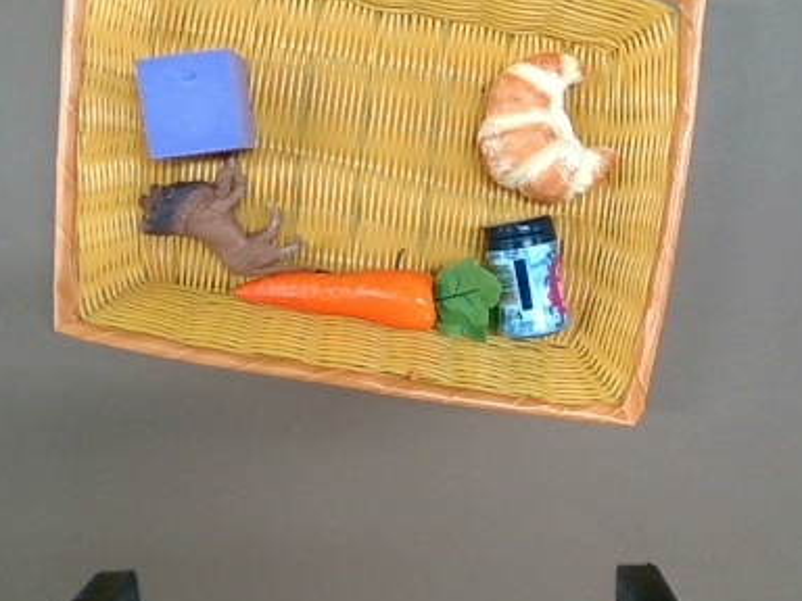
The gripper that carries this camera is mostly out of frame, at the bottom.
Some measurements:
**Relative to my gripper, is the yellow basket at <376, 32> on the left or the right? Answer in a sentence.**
Relative to the gripper, the yellow basket at <376, 32> is on the left.

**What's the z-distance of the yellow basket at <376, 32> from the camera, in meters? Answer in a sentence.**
Along the camera's viewing axis, the yellow basket at <376, 32> is 0.547 m out.

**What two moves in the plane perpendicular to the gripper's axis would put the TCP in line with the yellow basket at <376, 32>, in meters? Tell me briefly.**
The gripper should go 0.025 m left and 0.185 m up.

